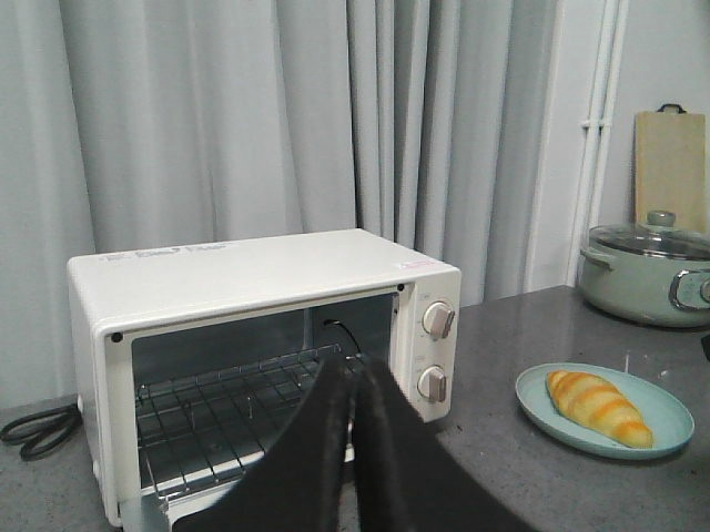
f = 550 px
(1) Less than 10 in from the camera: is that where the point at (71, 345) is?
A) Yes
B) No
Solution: B
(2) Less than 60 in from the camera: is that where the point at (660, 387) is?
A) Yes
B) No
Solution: A
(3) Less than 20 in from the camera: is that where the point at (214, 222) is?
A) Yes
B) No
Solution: B
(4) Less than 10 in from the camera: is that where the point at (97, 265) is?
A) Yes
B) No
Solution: B
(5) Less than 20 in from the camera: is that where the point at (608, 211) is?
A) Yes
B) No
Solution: B
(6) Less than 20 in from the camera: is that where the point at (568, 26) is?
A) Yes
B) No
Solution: B
